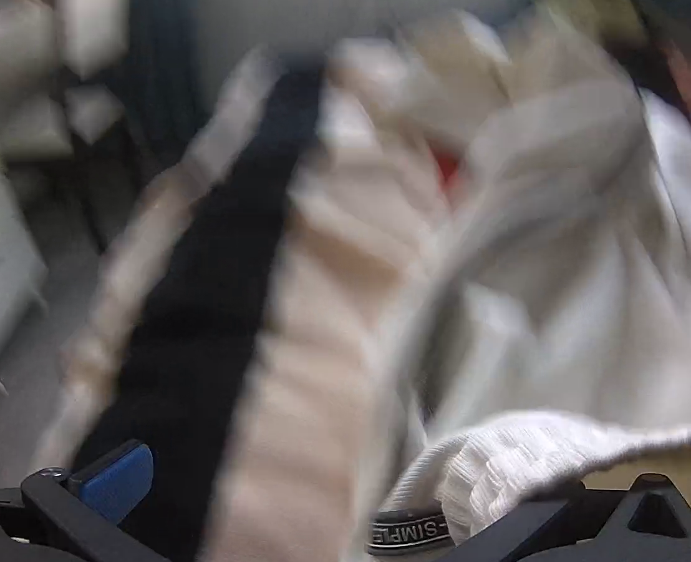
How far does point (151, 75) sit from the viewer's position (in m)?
1.422

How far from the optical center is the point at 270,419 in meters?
0.242

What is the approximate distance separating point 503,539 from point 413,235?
0.282 m

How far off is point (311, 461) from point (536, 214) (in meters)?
0.228

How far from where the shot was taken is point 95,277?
1.193 m

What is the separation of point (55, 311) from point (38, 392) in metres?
0.268

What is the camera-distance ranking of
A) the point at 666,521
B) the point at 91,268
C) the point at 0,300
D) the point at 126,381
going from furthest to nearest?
the point at 91,268, the point at 0,300, the point at 126,381, the point at 666,521

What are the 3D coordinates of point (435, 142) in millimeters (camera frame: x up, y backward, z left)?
(146, -459, -96)

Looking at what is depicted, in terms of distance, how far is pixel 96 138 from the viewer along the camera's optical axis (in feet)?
3.543

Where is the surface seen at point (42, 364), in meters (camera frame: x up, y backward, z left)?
(-0.201, -0.970, 0.774)

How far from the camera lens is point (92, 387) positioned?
0.261 meters

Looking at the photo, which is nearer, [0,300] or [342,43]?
[0,300]

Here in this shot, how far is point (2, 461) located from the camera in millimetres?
772

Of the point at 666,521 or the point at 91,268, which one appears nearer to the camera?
the point at 666,521

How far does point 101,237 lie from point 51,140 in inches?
12.43

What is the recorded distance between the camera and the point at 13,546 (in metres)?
0.049

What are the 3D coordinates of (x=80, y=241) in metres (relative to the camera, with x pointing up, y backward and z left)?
(0.148, -1.304, 0.856)

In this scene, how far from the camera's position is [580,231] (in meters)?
0.322

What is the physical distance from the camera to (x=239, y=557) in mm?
188

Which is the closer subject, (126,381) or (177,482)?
(177,482)

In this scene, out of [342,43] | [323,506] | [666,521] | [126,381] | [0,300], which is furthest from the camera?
[342,43]

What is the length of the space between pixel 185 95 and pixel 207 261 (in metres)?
1.424

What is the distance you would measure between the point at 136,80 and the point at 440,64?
136.7 cm
